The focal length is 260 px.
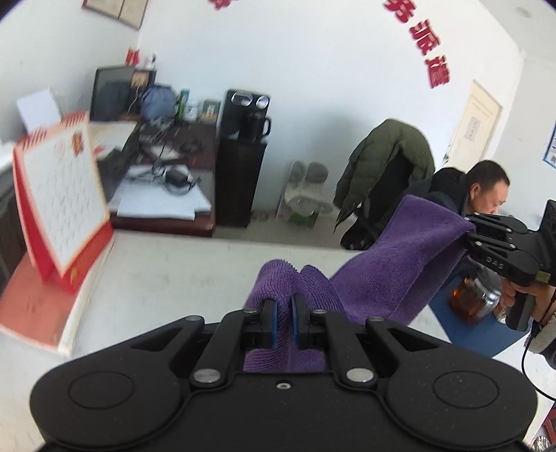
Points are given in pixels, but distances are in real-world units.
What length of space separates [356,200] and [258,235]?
0.89 m

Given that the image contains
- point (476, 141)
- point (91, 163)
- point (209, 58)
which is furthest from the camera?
point (476, 141)

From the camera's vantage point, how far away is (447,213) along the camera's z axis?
0.658ft

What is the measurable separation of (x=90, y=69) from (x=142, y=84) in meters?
0.56

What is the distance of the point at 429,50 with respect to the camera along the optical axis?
1.60 meters

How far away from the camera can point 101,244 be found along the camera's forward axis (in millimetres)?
387

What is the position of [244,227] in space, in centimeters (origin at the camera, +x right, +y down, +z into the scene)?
(-30.4, -6.8, 203.8)

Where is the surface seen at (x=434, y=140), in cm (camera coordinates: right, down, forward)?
(154.3, -96.9, 217.1)

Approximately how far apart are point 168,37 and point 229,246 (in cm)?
170.0

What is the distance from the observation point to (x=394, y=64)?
167.1 cm

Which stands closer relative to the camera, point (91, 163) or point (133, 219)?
point (91, 163)

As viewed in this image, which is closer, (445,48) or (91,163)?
(91,163)

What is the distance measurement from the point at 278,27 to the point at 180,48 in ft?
2.32

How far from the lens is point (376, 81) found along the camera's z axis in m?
1.75

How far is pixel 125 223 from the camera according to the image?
0.56 m

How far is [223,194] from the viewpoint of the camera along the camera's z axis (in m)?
1.80

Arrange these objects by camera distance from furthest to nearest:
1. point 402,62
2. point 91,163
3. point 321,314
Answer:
point 402,62 → point 91,163 → point 321,314

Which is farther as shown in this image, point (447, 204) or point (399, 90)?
point (399, 90)

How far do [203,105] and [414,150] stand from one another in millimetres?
1345

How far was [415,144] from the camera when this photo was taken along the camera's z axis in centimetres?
126.1

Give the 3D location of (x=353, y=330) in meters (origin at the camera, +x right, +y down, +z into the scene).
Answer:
(0.024, 0.033, 0.083)

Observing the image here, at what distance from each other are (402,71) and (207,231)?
213.7 centimetres

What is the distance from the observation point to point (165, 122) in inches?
48.75
